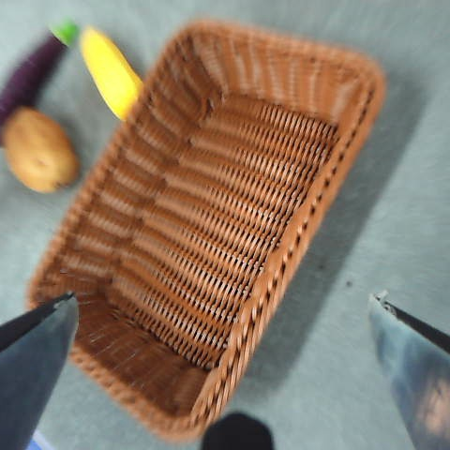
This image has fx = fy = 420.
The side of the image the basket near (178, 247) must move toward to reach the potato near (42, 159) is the left.
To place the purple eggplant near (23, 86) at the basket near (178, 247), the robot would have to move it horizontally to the right in the image.
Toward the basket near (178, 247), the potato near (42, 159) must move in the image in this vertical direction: down.
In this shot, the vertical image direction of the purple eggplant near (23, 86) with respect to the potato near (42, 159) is up.
